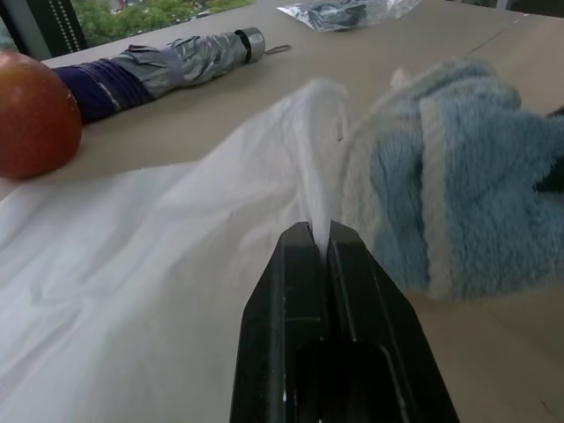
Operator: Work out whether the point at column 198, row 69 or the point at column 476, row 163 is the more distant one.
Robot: the point at column 198, row 69
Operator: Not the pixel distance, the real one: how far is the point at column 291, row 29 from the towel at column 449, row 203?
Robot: 47.0 cm
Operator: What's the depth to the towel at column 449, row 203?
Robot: 11.1 cm
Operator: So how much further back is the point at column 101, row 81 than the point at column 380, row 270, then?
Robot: 23.2 cm
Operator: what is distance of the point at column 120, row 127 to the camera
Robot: 30.8 cm
